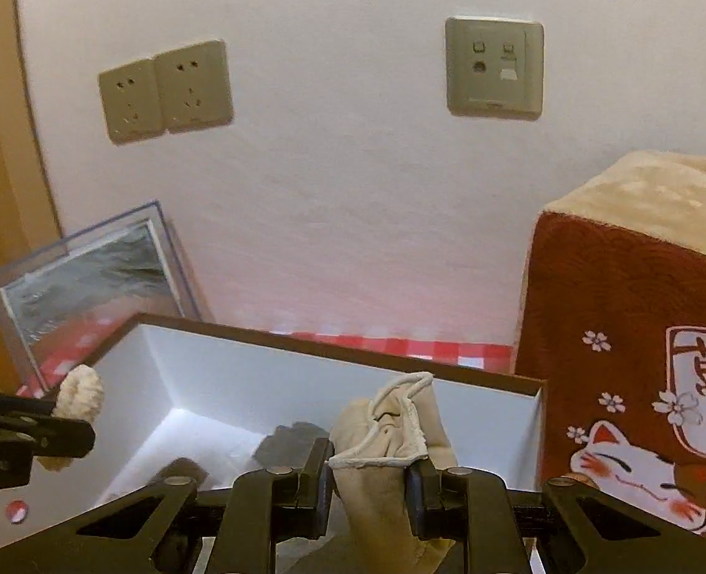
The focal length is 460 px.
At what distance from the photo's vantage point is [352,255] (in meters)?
0.485

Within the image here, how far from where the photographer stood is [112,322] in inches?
17.92

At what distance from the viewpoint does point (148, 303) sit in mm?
479

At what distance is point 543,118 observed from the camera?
0.371 metres

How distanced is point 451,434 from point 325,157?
0.281 meters

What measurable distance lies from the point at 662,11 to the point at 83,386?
0.508 meters

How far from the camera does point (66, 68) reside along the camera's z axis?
1.453 feet

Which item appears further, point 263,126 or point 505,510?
point 263,126

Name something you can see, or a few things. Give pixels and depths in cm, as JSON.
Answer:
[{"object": "crumpled beige cloth", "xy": [391, 451], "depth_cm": 12.4}]

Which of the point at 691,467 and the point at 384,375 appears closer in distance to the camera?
the point at 691,467

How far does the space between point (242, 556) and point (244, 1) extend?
1.503 ft

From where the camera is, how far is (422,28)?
1.181ft

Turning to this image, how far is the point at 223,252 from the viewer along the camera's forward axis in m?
0.521

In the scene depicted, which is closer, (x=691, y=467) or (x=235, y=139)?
(x=691, y=467)

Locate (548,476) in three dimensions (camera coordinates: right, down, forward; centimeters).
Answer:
(14.0, 13.3, 29.1)

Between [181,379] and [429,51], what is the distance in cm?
36.8

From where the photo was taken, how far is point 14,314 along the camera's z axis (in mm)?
388

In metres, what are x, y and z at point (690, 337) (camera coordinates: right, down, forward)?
(0.169, 0.020, 0.188)
